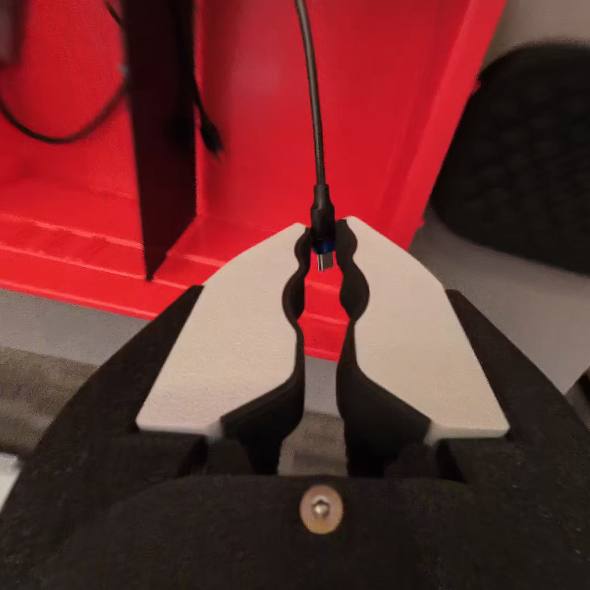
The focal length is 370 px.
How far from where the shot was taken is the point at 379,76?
0.199 metres

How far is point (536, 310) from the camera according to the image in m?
0.288

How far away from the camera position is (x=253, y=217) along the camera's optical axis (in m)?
0.279

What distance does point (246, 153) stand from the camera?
24.6 centimetres

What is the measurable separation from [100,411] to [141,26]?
0.523 ft

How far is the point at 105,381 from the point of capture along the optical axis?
76 mm

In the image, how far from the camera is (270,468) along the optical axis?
224 millimetres

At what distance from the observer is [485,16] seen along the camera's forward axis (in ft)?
0.443

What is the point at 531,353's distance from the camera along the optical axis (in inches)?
12.47

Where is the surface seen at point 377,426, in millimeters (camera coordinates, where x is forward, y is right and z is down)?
(72, 16, 24)

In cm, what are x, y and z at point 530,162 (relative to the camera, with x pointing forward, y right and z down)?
(20.1, 14.2, -8.0)

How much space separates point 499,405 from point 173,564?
56mm

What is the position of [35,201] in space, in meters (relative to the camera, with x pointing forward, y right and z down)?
(0.266, -0.178, -0.068)

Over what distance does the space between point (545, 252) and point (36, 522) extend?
0.280 meters

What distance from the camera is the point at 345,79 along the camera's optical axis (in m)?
0.203
